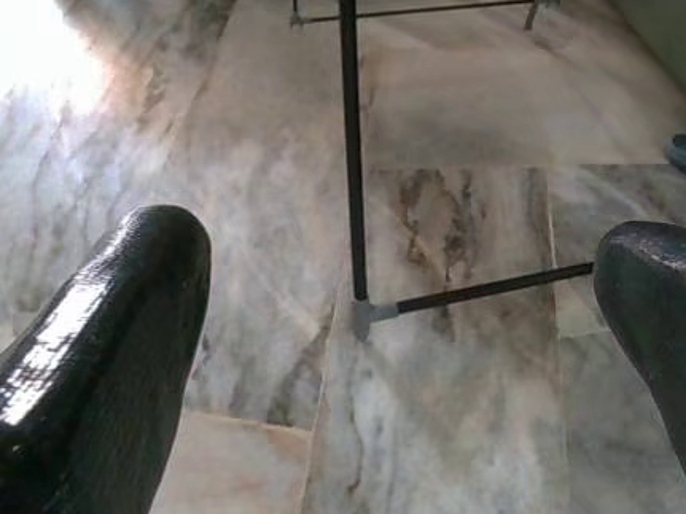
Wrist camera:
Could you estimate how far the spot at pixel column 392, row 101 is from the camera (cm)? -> 108.7 centimeters
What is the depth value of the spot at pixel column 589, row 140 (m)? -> 1.061 meters
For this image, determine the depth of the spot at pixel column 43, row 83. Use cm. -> 106.6 centimeters
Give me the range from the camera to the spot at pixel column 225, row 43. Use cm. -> 114.6 centimeters
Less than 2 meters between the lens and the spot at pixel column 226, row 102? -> yes
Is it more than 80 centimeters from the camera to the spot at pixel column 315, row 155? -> yes
